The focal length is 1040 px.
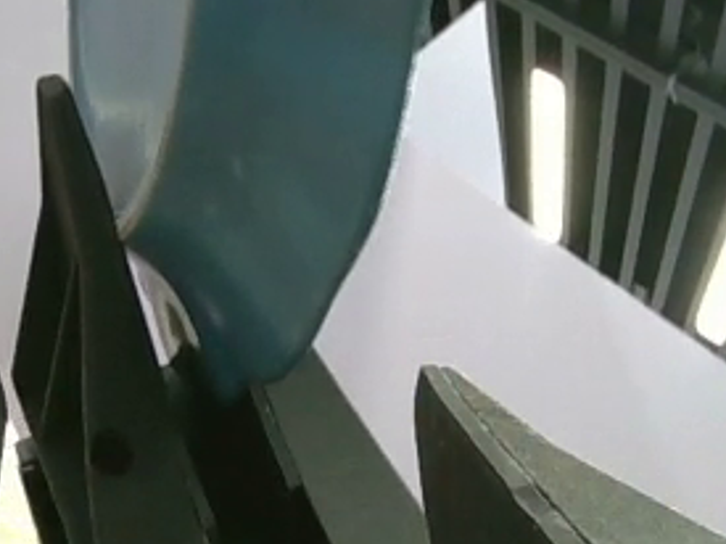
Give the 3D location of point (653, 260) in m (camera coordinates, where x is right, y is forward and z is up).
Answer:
(1.104, 4.115, 0.047)

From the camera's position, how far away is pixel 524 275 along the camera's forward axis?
3.634ft

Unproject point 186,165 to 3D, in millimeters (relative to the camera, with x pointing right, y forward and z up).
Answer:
(-29, 165, 17)

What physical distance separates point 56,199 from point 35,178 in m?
0.837

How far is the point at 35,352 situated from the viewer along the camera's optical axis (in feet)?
0.785

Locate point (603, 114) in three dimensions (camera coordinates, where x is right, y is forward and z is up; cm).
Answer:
(78.6, 352.1, 52.2)

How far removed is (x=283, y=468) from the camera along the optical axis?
198 mm

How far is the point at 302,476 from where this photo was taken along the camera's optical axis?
7.79 inches

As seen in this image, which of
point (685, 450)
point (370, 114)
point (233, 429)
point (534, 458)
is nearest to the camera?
point (534, 458)

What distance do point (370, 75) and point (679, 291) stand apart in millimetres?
4178

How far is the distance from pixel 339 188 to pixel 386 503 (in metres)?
0.071

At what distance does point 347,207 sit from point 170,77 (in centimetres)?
3.5

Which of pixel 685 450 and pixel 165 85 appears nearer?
pixel 165 85

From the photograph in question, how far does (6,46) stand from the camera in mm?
880

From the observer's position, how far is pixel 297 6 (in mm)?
143

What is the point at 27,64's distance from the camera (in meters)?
0.912

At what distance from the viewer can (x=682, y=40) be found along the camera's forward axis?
2.846 metres

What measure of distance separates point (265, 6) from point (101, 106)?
82 mm

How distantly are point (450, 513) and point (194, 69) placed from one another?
7.4 cm

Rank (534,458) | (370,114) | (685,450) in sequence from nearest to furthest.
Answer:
(534,458), (370,114), (685,450)

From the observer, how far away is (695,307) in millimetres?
4149

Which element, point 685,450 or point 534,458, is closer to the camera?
point 534,458
